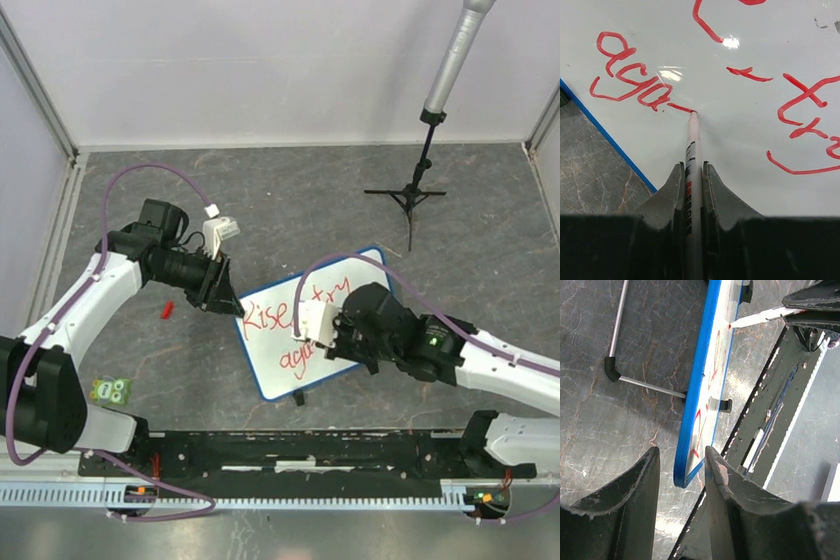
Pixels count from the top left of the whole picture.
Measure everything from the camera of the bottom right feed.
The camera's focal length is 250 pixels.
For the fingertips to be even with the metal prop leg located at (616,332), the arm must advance 154 millimetres.
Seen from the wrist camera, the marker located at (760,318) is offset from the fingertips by 71 millimetres right.
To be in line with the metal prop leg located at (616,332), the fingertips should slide 68 millimetres left.
